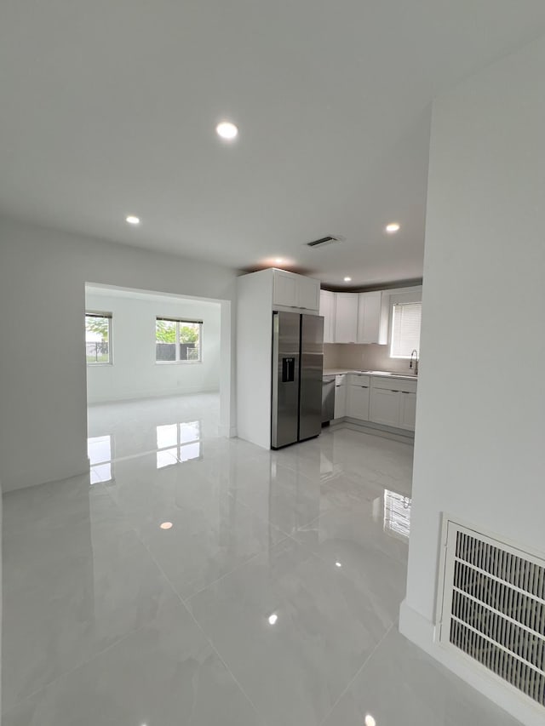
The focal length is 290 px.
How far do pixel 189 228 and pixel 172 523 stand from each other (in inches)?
107

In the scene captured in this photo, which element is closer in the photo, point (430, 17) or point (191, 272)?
point (430, 17)

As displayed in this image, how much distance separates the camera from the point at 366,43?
109 cm

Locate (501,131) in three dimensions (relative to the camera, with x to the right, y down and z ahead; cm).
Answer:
(91, -92, 115)

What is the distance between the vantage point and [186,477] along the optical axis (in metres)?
3.20

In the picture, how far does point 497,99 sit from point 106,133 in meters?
1.86

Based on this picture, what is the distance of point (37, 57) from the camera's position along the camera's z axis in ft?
3.83

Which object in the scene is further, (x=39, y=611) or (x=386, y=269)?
(x=386, y=269)

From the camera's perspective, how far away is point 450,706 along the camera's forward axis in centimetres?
117

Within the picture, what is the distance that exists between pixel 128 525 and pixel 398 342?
479 cm

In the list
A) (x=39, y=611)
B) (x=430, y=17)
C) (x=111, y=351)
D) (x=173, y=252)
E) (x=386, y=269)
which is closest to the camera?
(x=430, y=17)

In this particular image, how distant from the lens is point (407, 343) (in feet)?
16.8

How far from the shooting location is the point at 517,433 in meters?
1.13

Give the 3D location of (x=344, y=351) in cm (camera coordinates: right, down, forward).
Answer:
(154, -24, 620)

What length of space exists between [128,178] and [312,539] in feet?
9.65

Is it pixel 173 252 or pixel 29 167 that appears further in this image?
pixel 173 252

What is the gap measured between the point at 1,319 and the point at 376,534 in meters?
3.86

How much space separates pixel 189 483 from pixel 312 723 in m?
2.20

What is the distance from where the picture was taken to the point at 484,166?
119 cm

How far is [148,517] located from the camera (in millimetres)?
2447

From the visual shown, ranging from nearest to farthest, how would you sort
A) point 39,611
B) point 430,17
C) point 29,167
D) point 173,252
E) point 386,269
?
point 430,17 < point 39,611 < point 29,167 < point 173,252 < point 386,269

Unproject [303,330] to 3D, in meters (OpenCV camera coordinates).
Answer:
(0.45, -0.47, 4.17)

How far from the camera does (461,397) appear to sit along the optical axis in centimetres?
127
